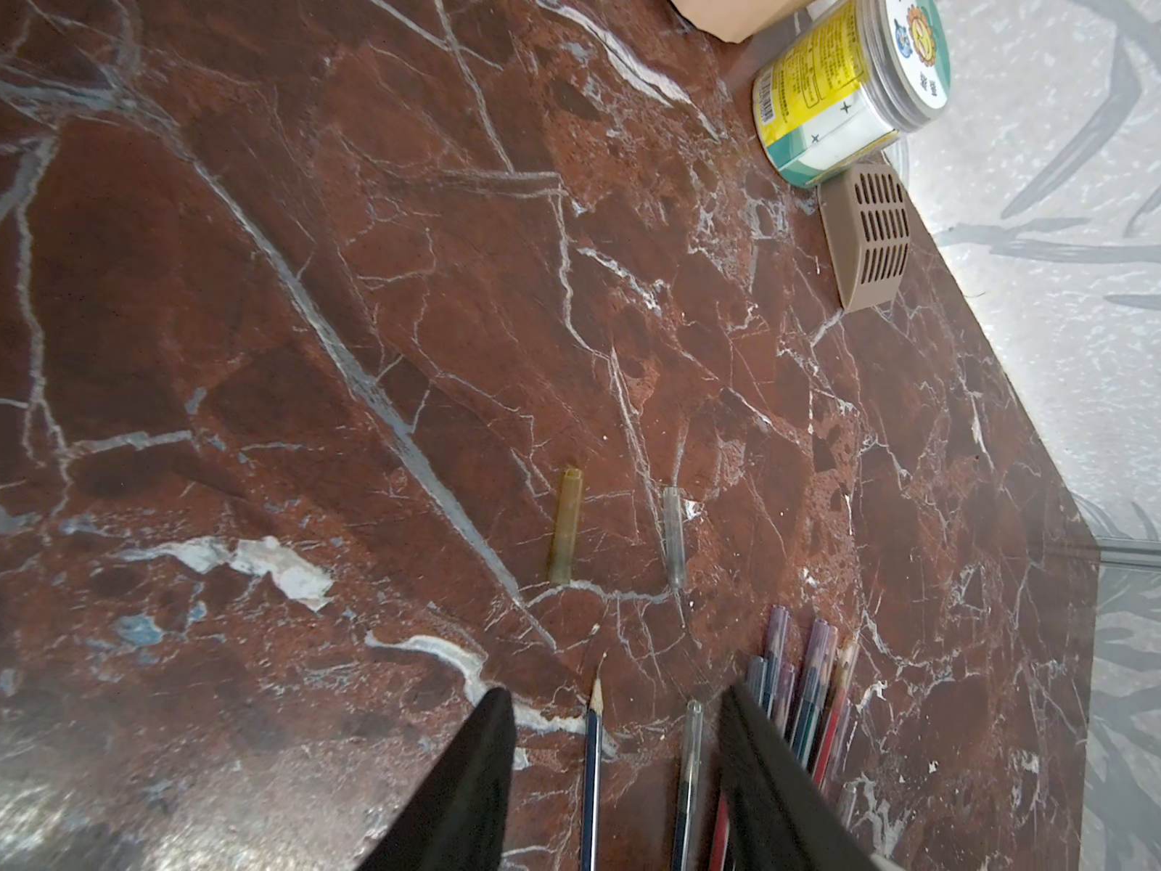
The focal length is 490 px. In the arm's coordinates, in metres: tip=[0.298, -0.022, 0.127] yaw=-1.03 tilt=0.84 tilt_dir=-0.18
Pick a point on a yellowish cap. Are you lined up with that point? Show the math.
Yellowish cap: pixel (567, 528)
Where the gripper would land if it went straight down: (439, 605)
Error right in the picture ≈ 0.051 m
Error up in the picture ≈ 0.027 m
Picture right, in the arm's axes = (cos(yaw), sin(yaw)) = (cos(-1.03), sin(-1.03)) = (0.515, -0.857)
Picture up, in the arm's axes = (-sin(yaw), cos(yaw)) = (0.857, 0.515)
Move = error right × picture right + error up × picture up = 0.051 × (0.515, -0.857) + 0.027 × (0.857, 0.515) = (0.049, -0.030) m
New position = tip + move = (0.298, -0.022) + (0.049, -0.030) = (0.347, -0.052) m
Length of the move = √(0.049² + (-0.030)²) = 0.057 m
Lined up (within 0.02 m)? 0.057 ≥ 0.02, so no
